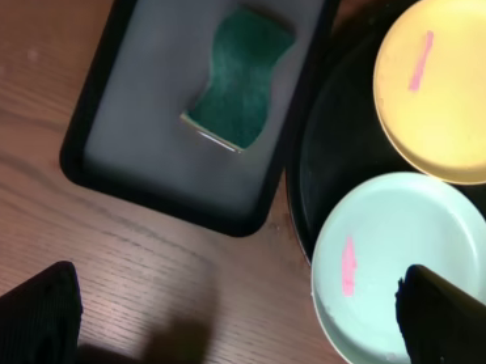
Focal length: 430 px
Turned upside down by a half turn, would the image show the yellow plate at (465, 68) in its right half? Answer: No
If you push the round tray at (343, 153) toward the centre of the photo, on which side of it are you, left or right? Answer: Right
